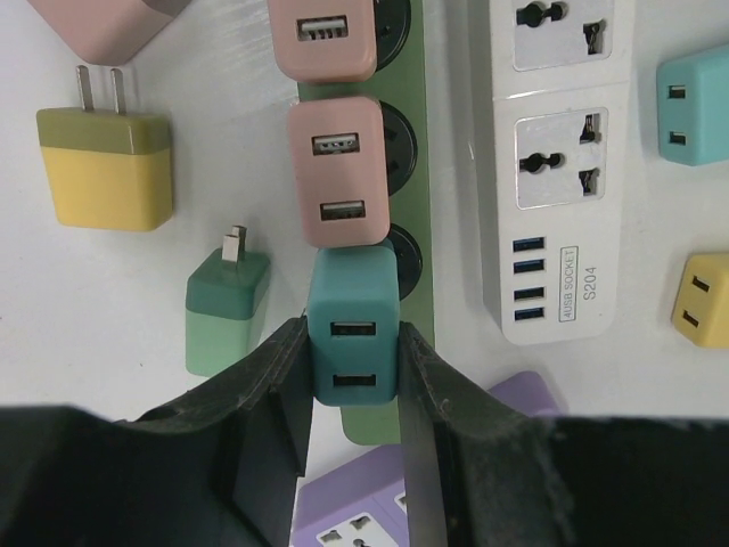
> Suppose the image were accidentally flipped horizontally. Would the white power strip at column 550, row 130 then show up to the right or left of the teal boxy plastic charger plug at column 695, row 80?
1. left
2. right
2. right
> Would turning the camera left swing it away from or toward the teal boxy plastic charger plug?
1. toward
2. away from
2. away from
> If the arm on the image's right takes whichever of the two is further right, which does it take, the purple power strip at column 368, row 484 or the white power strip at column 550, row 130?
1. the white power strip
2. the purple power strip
1. the white power strip
